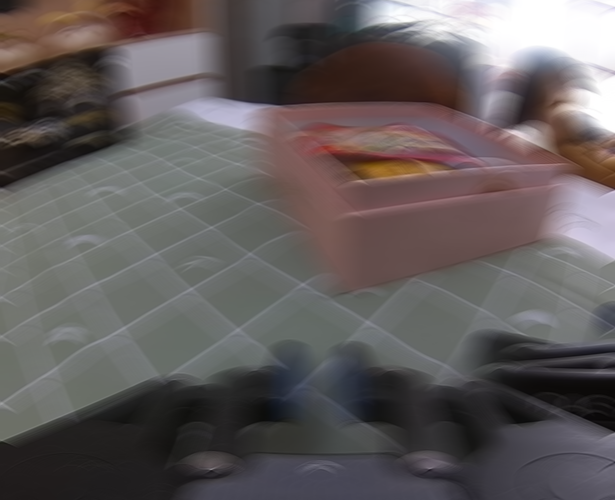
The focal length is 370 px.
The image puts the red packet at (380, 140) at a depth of 292mm.
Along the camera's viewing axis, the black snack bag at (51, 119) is 430mm out.
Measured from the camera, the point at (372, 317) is 199mm away.
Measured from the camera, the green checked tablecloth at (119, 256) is 252mm away.
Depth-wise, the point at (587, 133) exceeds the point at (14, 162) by 1099mm.
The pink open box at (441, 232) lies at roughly 215mm from the camera.
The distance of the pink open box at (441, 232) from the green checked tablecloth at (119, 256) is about 226mm.
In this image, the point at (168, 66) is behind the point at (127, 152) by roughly 781mm.
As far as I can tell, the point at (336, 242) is 205mm from the camera.
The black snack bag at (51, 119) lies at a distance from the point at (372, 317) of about 534mm.
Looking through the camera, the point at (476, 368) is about 166mm away.
